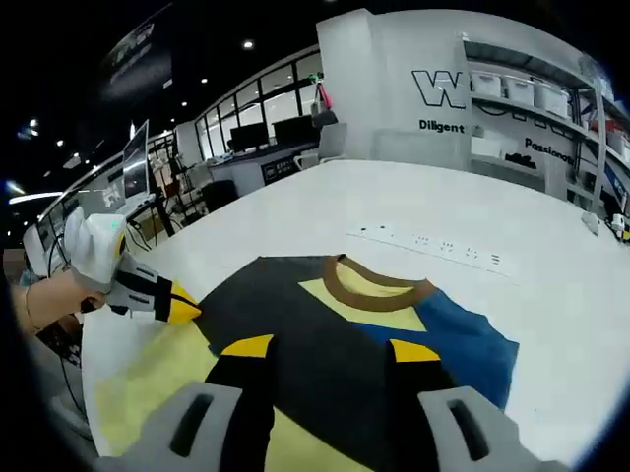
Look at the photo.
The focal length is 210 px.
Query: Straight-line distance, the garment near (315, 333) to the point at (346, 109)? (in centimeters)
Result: 254 cm
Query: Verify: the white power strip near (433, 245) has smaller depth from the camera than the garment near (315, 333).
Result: no
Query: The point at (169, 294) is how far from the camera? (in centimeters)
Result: 20 cm
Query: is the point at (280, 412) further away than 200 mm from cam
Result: no
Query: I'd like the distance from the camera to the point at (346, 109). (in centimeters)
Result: 206 cm
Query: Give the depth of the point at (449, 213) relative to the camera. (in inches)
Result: 15 in
